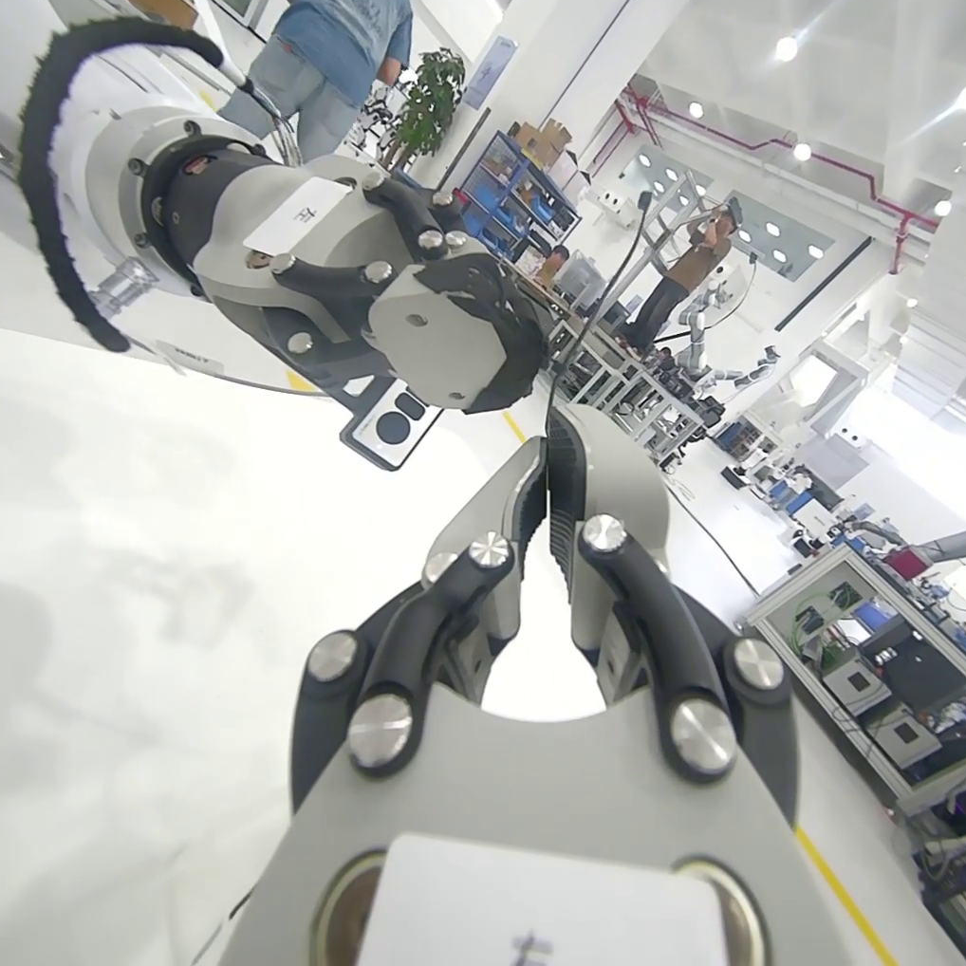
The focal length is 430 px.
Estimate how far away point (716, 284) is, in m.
4.09
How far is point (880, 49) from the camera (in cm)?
390.6
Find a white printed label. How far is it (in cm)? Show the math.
Location: (307, 205)
Endpoints: (260, 251), (333, 182)
Size in pixels = √((333 − 260)² + (251 − 182)²) = 100 px
Real size ≈ 3.7 cm
Distance from the camera = focal length × real size / size in pixels = 430 × 3.7 / 100 = 15.9 cm
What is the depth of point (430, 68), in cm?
459.2
